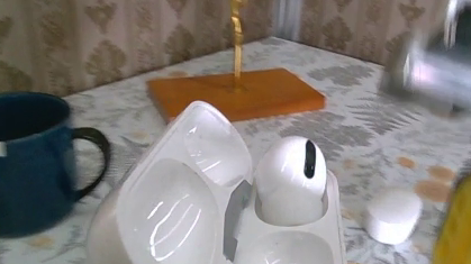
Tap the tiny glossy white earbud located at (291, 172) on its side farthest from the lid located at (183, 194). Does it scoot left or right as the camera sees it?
left

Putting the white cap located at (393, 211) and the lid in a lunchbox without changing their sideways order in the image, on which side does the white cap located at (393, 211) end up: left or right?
right

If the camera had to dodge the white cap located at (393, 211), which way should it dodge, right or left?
left

